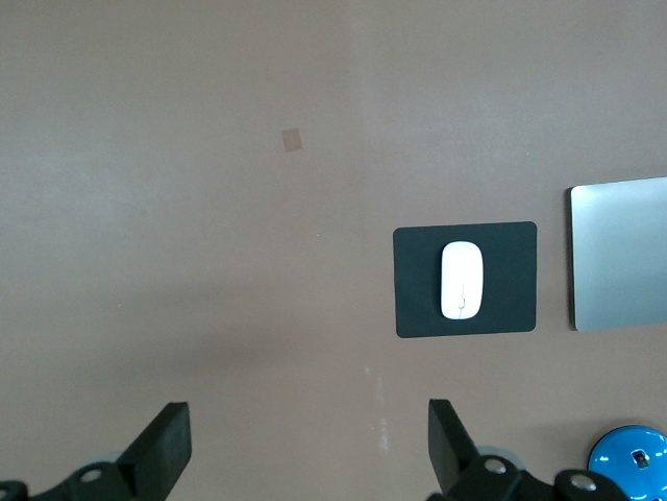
Tell me how long the mouse seen at (x=462, y=282) is, end to end. Use inches.
Answer: Approximately 4.4 inches
Give me the width of the mouse seen at (x=462, y=282), please. Use inches.
Answer: Approximately 2.4 inches
The mouse seen at (x=462, y=282) — depth (inches)?
Answer: Approximately 22.4 inches
